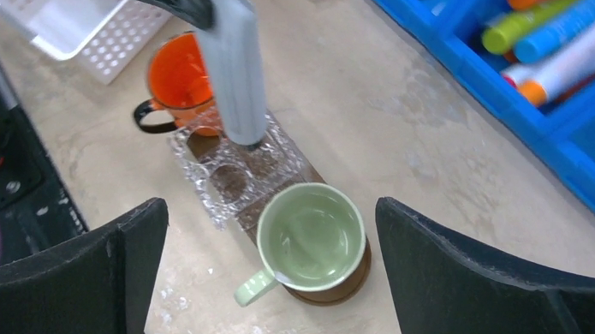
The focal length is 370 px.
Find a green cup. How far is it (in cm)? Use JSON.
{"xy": [312, 233], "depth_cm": 38.9}
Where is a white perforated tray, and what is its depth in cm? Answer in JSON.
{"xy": [80, 22], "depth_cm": 54.7}
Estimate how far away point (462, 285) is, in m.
0.08
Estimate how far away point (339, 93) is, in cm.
46.2
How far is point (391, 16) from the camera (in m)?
0.48
